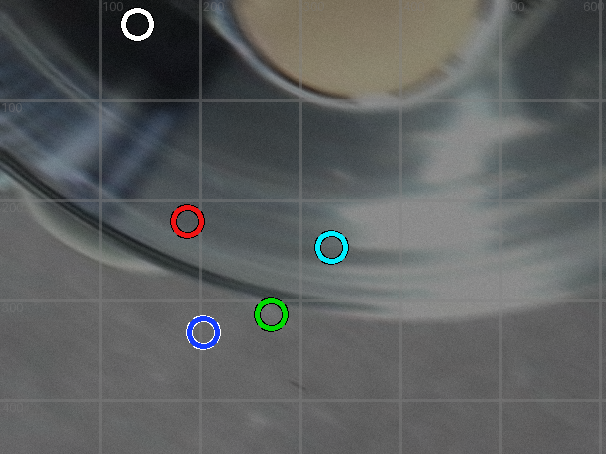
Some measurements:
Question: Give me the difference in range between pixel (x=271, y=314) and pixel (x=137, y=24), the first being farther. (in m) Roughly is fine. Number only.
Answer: 0.27

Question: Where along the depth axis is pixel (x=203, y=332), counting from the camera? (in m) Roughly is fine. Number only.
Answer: 0.47

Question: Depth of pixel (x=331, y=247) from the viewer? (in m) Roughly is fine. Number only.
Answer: 0.19

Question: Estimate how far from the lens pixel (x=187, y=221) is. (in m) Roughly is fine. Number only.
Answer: 0.19

